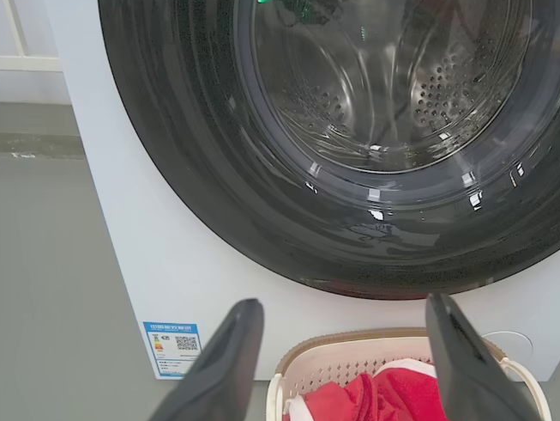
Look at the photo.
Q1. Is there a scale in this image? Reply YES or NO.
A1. NO

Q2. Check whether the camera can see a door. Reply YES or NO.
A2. YES

